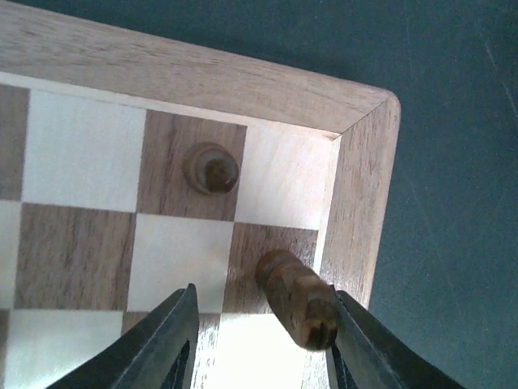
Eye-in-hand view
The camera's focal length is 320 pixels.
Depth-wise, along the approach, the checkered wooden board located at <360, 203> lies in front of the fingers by 29 millimetres.
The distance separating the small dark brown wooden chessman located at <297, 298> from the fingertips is 23 millimetres.
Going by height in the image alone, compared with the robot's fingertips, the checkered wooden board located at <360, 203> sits higher.
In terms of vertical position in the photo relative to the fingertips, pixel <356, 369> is further down.
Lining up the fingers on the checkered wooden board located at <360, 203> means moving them 34 millimetres right and 21 millimetres up.
